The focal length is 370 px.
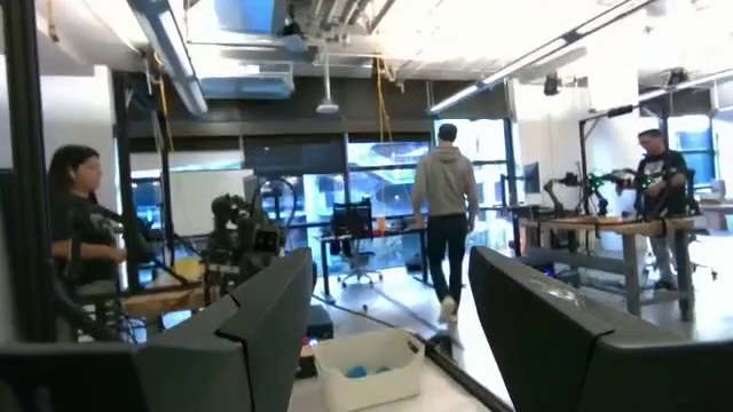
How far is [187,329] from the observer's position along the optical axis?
62 mm

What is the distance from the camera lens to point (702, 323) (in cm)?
288.6

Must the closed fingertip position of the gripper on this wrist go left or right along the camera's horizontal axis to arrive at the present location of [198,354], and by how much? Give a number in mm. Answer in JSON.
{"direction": "left", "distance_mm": 32}

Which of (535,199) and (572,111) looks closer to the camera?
(535,199)

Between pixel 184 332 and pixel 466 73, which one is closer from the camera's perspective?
pixel 184 332

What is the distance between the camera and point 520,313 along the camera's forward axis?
0.08m

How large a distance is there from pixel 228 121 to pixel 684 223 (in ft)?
15.85

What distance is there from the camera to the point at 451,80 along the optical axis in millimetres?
5389

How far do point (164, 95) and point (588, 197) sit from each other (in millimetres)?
4807

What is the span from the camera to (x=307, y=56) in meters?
3.80

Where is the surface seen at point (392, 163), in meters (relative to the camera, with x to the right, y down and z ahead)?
(0.390, -0.573, 5.126)

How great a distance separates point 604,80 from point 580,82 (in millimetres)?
354

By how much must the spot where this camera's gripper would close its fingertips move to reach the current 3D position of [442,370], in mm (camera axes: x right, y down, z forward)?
(152, 323, 659)

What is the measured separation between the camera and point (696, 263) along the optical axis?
3812 mm

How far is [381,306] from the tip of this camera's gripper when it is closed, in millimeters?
4077

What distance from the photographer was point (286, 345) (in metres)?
0.08

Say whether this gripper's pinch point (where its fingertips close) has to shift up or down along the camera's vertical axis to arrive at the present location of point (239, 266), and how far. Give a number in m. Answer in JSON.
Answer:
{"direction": "down", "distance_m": 0.084}

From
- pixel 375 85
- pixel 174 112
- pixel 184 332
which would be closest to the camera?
pixel 184 332

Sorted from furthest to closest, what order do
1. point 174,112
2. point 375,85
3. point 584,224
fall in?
1. point 375,85
2. point 174,112
3. point 584,224

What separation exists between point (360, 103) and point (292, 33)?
1.88 meters

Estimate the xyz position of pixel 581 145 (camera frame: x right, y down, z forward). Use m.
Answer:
(2.453, -0.666, 4.183)

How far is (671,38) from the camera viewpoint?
163.32 inches

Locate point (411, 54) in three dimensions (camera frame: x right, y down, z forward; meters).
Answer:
(0.592, -1.859, 4.598)

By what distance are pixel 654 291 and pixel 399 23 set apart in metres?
3.48

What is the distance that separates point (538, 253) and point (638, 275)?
903 millimetres

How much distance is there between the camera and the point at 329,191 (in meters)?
4.95

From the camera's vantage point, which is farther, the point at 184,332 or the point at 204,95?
the point at 204,95
